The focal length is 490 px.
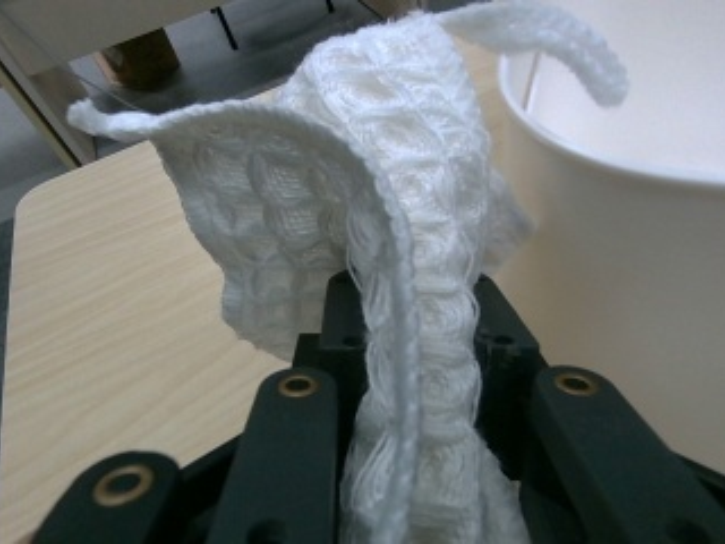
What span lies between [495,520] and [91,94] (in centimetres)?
207.2

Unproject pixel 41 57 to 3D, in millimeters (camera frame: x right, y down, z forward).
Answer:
(-857, -573, 1312)

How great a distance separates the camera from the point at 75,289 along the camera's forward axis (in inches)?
12.01

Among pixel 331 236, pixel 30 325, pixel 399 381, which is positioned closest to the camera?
pixel 399 381

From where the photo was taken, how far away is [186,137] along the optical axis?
91mm

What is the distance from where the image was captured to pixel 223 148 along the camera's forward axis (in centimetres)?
9.1

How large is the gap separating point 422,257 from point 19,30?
1.594 metres

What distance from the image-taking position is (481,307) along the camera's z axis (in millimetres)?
92

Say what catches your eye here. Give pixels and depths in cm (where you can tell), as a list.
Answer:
- cloth (386, 259): 8.1 cm
- bin wall (683, 282)

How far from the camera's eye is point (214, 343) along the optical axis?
26.0 cm

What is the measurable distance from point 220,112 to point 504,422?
0.072m

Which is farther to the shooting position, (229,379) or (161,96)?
(161,96)

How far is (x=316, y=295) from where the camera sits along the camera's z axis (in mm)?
111

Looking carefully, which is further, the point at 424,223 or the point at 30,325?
the point at 30,325

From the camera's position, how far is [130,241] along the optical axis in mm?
325

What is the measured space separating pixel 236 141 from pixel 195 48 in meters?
2.102

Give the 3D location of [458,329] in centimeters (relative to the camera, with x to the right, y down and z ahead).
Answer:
(1.5, 0.9, 7.7)

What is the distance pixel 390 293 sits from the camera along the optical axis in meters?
0.079
